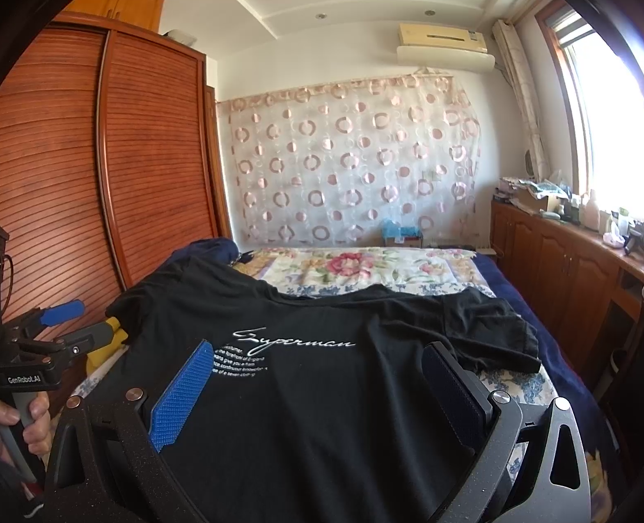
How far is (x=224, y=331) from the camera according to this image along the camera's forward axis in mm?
378

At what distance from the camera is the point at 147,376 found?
0.27m

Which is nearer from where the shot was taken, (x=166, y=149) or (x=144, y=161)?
(x=144, y=161)

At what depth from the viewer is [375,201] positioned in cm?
207.7

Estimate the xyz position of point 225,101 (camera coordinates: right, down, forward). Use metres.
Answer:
(-0.924, -1.562, 1.961)

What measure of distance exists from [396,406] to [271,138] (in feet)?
7.41

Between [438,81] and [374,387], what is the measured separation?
2293mm

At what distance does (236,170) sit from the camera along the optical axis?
2.20 metres

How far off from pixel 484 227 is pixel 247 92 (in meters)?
2.50

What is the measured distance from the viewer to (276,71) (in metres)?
1.81

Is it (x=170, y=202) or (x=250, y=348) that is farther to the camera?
(x=170, y=202)

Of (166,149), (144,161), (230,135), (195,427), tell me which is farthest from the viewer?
(230,135)

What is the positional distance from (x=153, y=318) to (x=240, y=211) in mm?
2149

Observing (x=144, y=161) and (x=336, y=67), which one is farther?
(x=336, y=67)

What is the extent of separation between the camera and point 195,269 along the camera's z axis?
44.4 centimetres

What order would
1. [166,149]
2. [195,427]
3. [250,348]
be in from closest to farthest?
[195,427]
[250,348]
[166,149]

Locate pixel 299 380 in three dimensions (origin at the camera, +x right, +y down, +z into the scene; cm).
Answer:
(-2.7, 14.1, 27.5)

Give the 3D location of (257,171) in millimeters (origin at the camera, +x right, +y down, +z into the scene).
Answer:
(-589, -829, 2167)

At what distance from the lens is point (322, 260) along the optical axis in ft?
4.63

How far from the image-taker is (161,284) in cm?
40.1

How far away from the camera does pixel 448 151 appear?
1.75 m

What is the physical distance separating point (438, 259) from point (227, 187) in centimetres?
199.1

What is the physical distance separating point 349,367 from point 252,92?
2.47 meters
